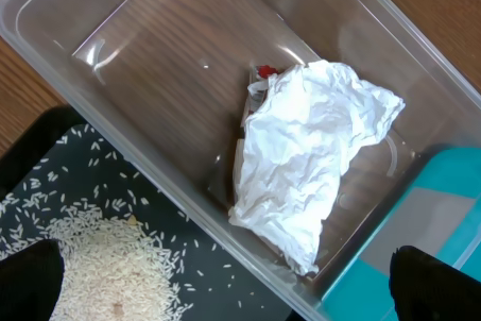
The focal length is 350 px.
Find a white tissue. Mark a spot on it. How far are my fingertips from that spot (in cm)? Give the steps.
Where the fingertips would meet: at (224, 260), depth: about 9.5 cm
White tissue: at (327, 114), depth: about 27.6 cm
Ahead = object depth - fingertip depth = 27.6 - 9.5 = 18.1 cm
Right of the fingertips: about 8.0 cm
Down from the fingertips: about -5.3 cm
Distance = sqrt(ahead^2 + right^2 + down^2) = sqrt(18.1^2 + 8.0^2 + (-5.3)^2) = 20.5 cm
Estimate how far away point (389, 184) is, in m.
0.32
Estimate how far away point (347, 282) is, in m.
0.31
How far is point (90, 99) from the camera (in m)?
0.21
